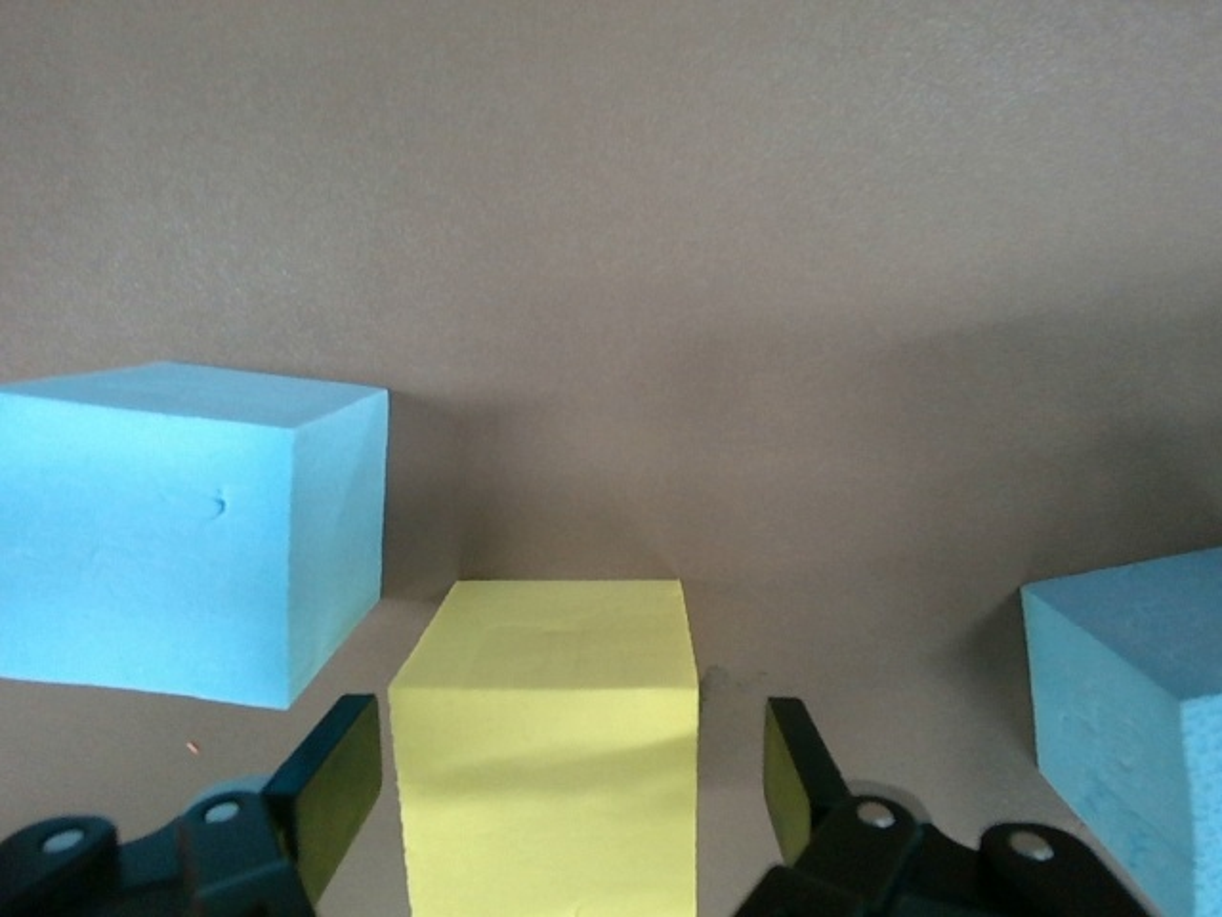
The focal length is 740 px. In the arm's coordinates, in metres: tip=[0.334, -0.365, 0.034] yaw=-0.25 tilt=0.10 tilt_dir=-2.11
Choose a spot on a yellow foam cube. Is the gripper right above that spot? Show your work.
Yellow foam cube: at (548, 767)
Going straight down, the gripper lands at: (570, 746)
Offset right in the image ≈ -0.003 m
Offset up in the image ≈ 0.004 m
Image right, in the arm's axes = (cos(yaw), sin(yaw)) = (cos(-0.25), sin(-0.25)) = (0.969, -0.247)
Image up, in the arm's axes = (-sin(yaw), cos(yaw)) = (0.247, 0.969)
Move = offset right × image right + offset up × image up = -0.003 × (0.969, -0.247) + 0.004 × (0.247, 0.969) = (-0.002, 0.005) m
New position = tip + move = (0.334, -0.365) + (-0.002, 0.005) = (0.332, -0.360) m
Distance to move = √((-0.002)² + 0.005²) = 0.005 m
Lined up (within 0.02 m)? 0.005 < 0.02, so yes
